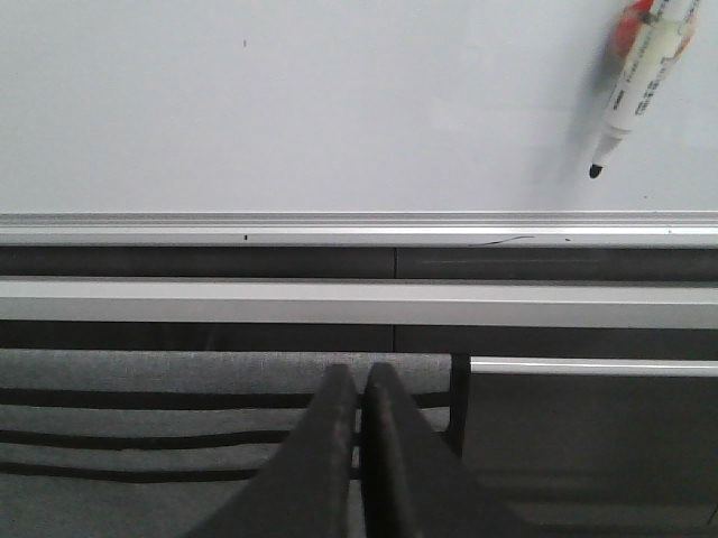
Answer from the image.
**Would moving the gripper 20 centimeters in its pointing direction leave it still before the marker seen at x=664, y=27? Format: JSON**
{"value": false}

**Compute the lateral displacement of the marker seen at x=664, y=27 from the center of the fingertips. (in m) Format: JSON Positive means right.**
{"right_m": 0.120}

